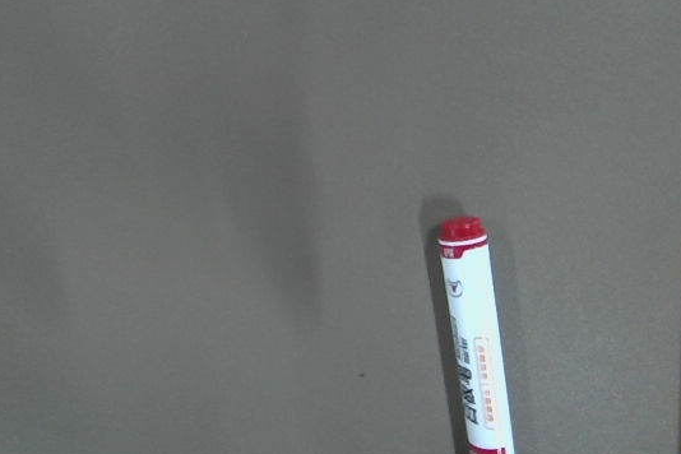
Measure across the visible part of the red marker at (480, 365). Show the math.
True size: about 1.5 cm
Edge pixels: (458, 368), (502, 363)
Size in the image = sqrt((502 - 458)^2 + (368 - 363)^2) = 44 px
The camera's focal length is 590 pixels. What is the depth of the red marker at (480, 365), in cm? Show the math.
Depth = focal length * true size / size in the image = 590 * 1.5 / 44 = 20.1 cm
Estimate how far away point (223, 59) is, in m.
0.198
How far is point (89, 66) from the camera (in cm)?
20.0
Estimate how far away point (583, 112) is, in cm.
19.7
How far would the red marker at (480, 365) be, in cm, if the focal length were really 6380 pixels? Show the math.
Depth = focal length * true size / size in the image = 6380 * 1.5 / 44 = 217.5 cm
